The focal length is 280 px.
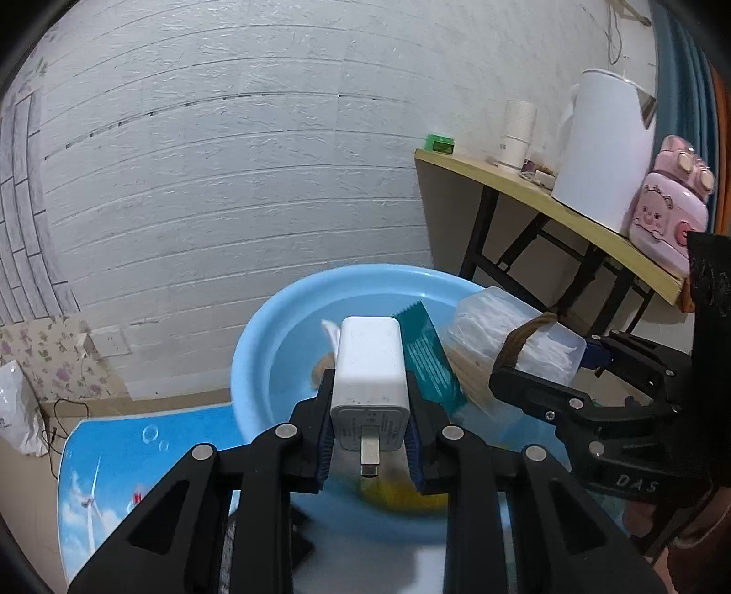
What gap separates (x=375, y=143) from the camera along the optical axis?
1.741 ft

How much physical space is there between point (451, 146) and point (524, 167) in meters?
0.173

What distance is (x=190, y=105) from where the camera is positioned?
33.8 cm

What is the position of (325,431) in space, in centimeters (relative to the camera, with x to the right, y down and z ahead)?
(-1.3, 4.0, 8.1)

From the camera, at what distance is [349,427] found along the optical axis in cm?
9.4

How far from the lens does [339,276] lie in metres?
0.270

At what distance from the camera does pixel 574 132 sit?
0.802ft

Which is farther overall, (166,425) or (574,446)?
(166,425)

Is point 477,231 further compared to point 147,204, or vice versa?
point 477,231

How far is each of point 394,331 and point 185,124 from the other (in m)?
0.547

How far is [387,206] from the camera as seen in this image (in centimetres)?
63.7

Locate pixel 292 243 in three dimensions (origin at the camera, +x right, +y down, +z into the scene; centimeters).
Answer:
(-16.6, -13.8, 60.1)

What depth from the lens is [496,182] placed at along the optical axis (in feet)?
1.274

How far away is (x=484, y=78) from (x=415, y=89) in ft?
0.705

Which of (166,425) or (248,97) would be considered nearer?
(166,425)

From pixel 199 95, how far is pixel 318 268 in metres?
0.481

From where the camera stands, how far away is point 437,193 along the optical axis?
0.664 metres
